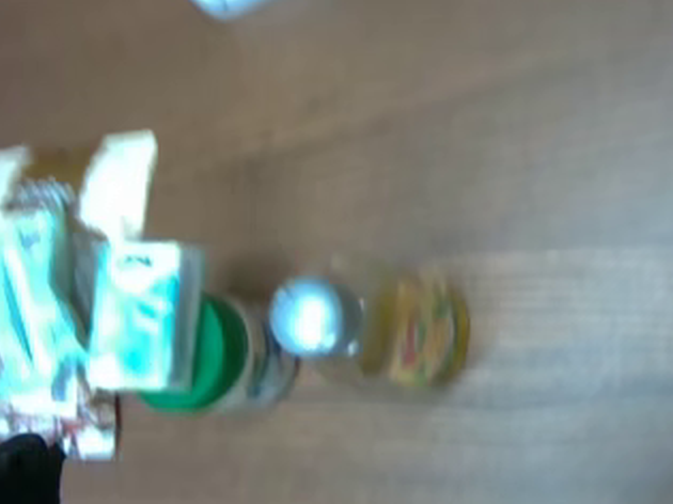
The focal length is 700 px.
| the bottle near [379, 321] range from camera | 297 mm |
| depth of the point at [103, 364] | 379 mm |
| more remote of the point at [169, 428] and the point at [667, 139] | the point at [169, 428] |
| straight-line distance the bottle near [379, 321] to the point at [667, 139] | 208 mm |
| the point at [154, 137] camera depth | 536 mm |
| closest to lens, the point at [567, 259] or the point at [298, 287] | the point at [298, 287] |
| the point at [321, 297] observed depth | 270 mm |
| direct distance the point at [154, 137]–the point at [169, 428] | 211 mm |
